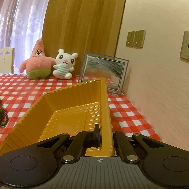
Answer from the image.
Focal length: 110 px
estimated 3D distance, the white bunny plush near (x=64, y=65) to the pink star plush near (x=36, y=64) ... 6.4 in
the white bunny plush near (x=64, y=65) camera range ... 23.3 in
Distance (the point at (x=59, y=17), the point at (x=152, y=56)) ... 23.0 in
